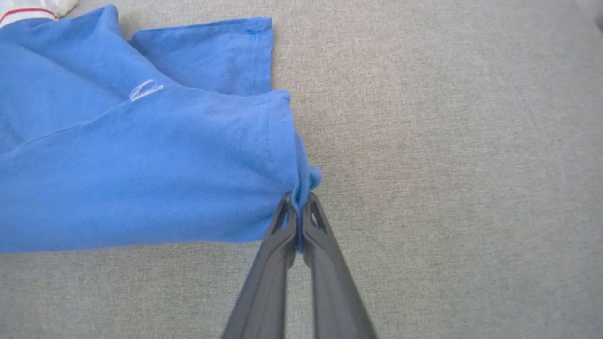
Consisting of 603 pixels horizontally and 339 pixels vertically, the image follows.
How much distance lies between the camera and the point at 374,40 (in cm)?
21.3

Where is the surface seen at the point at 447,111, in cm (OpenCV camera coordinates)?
(12.0, -4.6, 18.6)

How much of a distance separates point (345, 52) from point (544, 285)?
0.777ft

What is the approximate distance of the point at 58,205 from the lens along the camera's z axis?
0.142 m

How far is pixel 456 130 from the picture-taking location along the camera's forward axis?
0.181m

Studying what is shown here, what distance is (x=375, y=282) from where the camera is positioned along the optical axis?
0.522 ft

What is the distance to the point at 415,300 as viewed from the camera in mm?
158

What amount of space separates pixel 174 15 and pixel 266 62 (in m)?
0.131

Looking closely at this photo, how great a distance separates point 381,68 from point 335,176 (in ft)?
0.353

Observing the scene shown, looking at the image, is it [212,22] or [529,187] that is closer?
[529,187]

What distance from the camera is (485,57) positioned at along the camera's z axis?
20.6 cm

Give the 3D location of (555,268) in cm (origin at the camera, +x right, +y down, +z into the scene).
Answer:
(18.4, 7.3, 15.6)

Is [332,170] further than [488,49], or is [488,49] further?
[488,49]

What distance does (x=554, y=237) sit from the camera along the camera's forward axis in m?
0.160

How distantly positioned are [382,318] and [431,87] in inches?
7.19

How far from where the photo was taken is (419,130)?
18.1 centimetres

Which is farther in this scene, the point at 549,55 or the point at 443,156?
the point at 549,55
